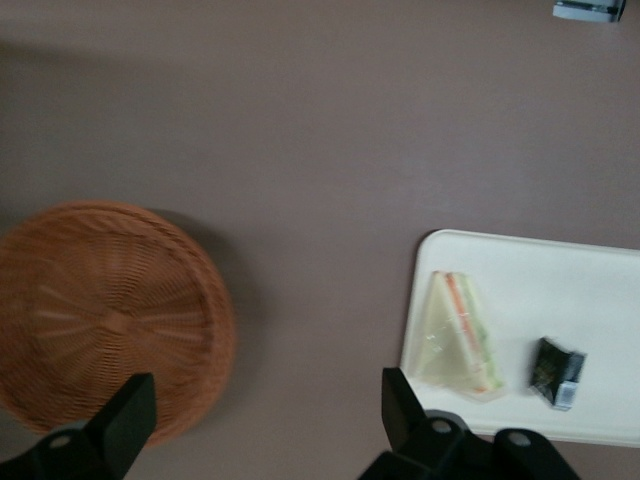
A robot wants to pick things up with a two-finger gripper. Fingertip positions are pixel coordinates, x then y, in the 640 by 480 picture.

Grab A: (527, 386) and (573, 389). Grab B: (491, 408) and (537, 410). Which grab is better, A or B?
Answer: A

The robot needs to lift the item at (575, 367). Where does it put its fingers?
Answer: [[545, 404], [562, 338]]

